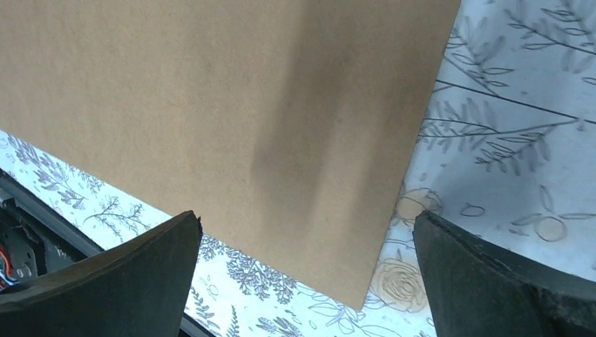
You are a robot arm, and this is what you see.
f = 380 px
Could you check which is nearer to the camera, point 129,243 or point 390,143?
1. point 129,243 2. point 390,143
1
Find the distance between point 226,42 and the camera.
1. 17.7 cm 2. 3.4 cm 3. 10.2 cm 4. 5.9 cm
1
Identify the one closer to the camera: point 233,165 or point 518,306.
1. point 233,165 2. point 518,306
2
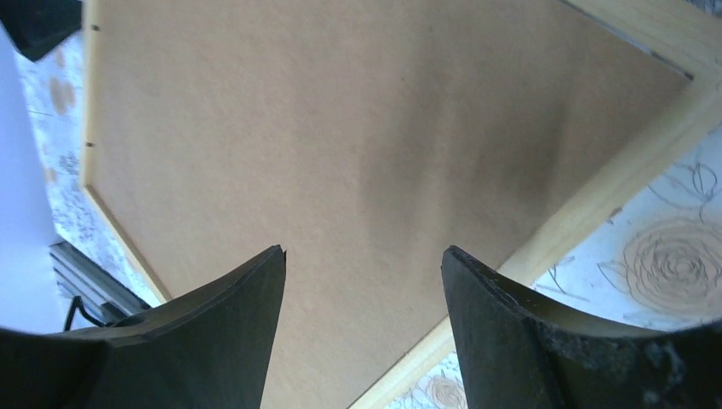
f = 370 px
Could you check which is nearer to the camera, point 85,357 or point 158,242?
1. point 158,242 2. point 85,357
2
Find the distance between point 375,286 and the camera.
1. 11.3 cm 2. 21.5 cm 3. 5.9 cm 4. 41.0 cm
2
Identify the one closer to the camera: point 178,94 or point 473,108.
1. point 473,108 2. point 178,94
1
